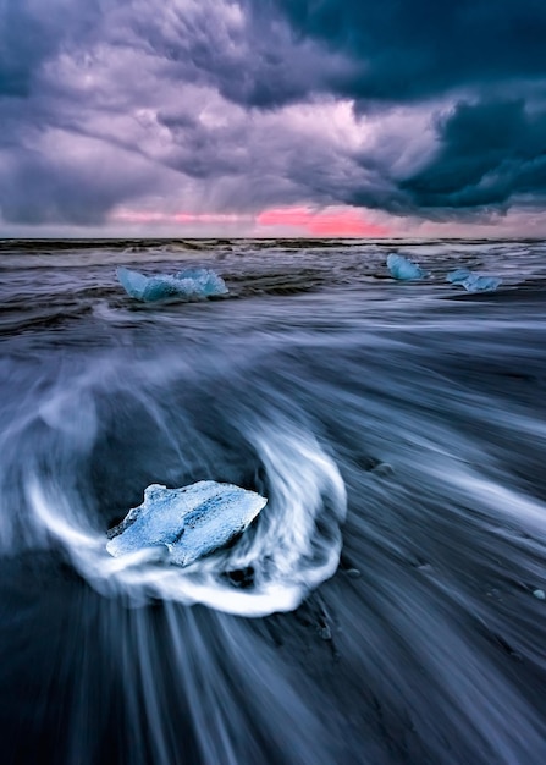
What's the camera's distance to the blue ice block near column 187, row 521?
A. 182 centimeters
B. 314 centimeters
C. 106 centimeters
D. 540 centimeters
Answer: A
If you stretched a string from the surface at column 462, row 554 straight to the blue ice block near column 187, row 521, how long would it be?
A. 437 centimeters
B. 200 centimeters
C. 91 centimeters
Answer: C
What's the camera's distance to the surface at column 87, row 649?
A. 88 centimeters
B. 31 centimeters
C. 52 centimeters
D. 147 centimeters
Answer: D
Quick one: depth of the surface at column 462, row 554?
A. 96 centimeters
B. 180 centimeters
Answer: B
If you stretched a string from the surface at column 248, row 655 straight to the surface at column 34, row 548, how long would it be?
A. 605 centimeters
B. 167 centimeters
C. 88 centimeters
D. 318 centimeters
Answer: C
